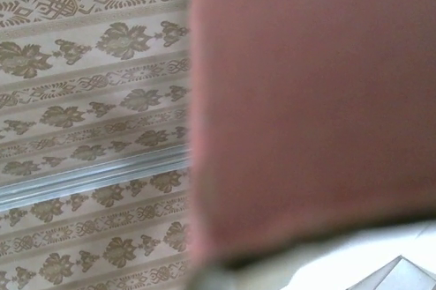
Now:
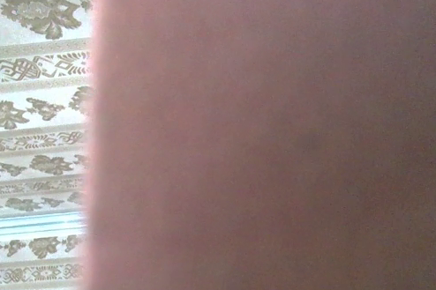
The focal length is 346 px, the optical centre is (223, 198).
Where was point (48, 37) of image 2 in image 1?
out of view
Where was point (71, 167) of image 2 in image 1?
[1, 135]
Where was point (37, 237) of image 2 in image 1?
out of view
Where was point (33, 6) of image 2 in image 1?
out of view
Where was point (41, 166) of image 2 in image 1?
out of view
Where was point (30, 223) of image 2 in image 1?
out of view
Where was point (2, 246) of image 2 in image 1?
out of view
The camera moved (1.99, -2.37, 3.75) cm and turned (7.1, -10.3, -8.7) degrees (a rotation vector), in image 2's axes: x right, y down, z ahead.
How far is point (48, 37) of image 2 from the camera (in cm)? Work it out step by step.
Same point in image 1: out of view, so can't triangulate
Depth by eye ≈ 36.4 cm
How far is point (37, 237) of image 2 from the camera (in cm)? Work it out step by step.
Same point in image 1: out of view, so can't triangulate
Depth by eye ≈ 79.9 cm
